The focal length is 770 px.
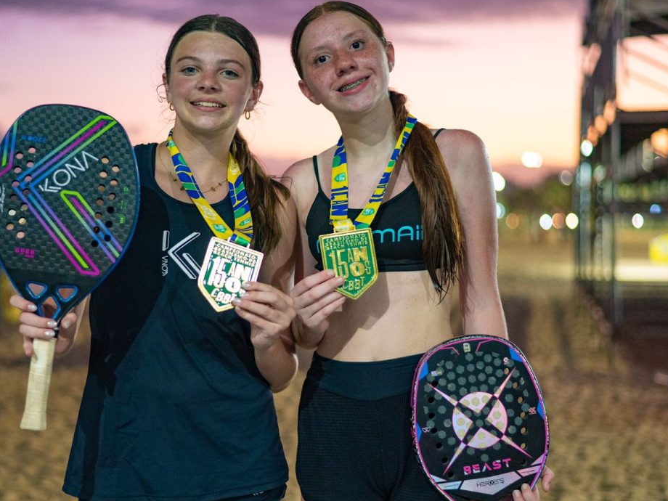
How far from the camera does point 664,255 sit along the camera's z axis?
35809mm

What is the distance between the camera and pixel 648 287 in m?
21.3

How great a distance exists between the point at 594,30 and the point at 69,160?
44.1ft

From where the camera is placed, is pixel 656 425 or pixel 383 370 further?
pixel 656 425

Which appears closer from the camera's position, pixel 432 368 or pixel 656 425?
pixel 432 368

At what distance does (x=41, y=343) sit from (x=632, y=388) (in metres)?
8.14

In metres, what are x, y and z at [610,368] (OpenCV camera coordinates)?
(3.51, 1.50, 9.95)

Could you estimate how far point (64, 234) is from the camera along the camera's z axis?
2.03 meters

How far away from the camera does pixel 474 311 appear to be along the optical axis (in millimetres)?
2349

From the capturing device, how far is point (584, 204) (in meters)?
15.8

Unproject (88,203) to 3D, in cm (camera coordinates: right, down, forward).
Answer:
(-66, -13, 204)

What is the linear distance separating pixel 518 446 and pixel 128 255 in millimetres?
1196

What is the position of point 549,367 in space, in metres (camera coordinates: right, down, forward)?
(2.76, 1.51, 10.02)

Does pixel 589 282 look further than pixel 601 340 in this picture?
Yes

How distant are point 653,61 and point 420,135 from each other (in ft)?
30.1

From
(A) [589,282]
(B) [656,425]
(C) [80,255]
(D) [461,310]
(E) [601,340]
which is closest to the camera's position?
(C) [80,255]

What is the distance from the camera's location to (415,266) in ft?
7.62

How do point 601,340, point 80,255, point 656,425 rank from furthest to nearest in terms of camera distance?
1. point 601,340
2. point 656,425
3. point 80,255

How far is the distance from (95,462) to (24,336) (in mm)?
435

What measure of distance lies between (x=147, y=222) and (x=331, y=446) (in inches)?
33.3

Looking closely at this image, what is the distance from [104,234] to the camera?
80.1 inches

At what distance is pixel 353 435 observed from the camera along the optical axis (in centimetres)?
226

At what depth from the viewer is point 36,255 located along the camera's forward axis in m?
2.02
